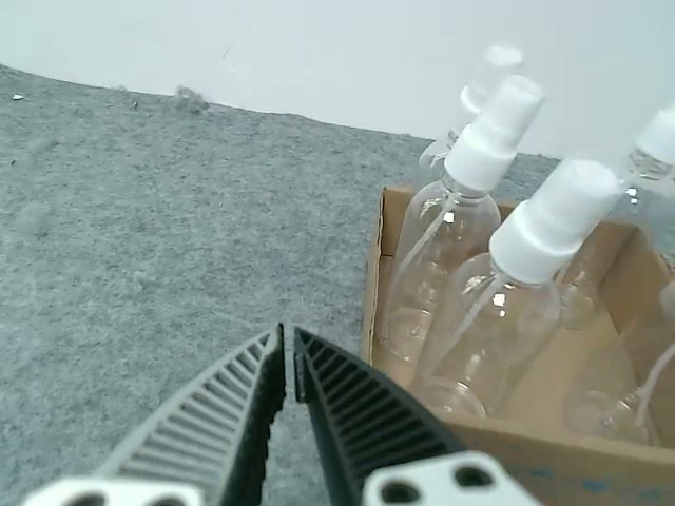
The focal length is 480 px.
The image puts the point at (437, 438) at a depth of 3.4in.
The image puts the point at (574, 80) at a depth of 17.9in.
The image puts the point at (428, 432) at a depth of 3.5in.
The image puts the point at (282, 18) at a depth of 18.7in.
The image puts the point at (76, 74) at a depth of 20.9in.
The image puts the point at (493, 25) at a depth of 17.4in.
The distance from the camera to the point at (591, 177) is 5.4in.
